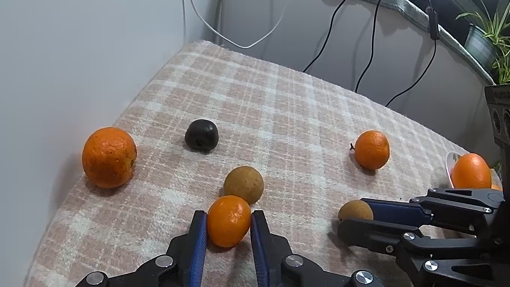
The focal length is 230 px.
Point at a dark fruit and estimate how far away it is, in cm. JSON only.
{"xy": [201, 135], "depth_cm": 16.3}
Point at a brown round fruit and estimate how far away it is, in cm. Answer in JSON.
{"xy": [243, 185], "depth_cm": 13.8}
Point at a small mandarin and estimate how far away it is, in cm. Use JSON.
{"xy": [228, 220], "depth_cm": 11.8}
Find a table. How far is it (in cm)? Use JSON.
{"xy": [308, 104], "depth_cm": 24.3}
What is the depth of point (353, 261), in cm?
12.9
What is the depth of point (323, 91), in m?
0.27
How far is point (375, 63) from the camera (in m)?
0.40
